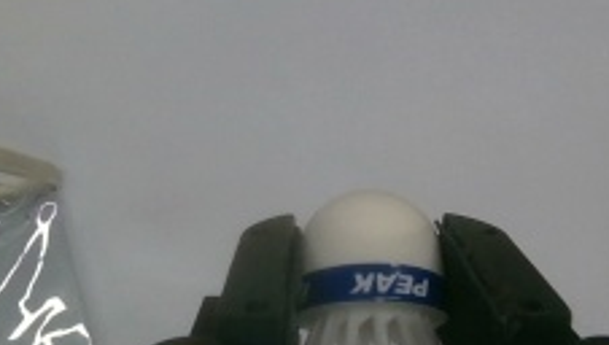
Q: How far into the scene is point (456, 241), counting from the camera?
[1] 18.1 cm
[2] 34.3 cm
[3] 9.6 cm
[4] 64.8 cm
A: 3
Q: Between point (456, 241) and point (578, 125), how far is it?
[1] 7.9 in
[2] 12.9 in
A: 2
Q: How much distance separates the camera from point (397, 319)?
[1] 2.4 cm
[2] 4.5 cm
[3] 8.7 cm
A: 3
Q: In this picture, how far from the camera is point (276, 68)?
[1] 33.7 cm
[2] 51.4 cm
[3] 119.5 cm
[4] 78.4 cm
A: 1
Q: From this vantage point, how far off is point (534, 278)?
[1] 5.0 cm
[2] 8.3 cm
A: 2
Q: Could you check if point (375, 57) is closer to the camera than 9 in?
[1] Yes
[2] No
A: 2
